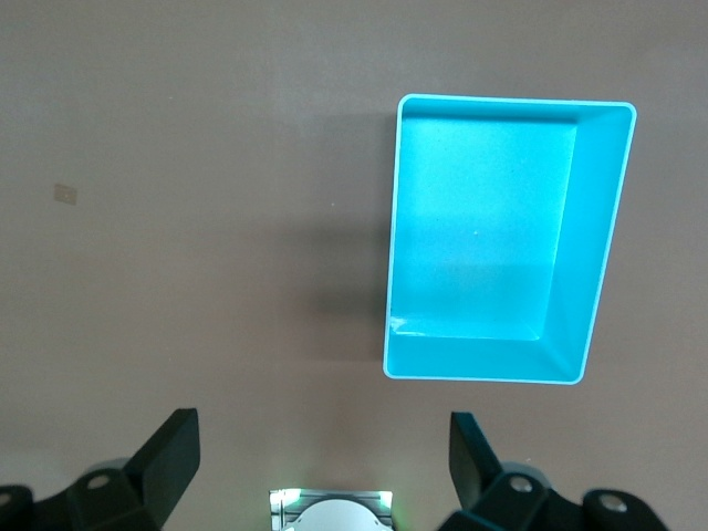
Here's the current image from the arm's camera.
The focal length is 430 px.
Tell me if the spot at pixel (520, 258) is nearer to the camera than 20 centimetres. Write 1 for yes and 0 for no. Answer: 0
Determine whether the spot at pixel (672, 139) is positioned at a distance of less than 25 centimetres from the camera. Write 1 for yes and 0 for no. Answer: 0
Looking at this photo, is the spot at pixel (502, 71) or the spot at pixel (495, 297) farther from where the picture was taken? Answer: the spot at pixel (495, 297)
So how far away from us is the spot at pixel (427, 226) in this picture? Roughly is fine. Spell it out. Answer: fifty-six centimetres
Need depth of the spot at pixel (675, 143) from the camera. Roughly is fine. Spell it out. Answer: fifty-three centimetres
